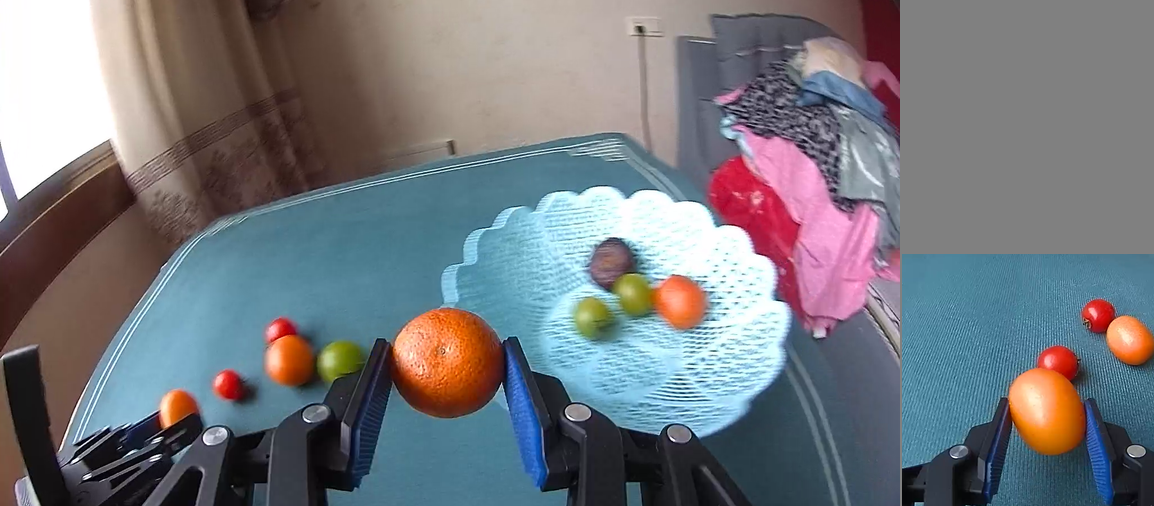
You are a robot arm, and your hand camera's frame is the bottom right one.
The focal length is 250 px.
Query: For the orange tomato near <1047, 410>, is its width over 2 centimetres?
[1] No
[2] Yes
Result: [2]
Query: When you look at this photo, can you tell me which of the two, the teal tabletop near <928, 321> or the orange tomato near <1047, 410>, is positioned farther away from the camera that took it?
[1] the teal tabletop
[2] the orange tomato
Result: [1]
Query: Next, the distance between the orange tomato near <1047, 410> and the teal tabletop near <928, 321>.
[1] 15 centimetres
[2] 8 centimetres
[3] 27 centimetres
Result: [1]
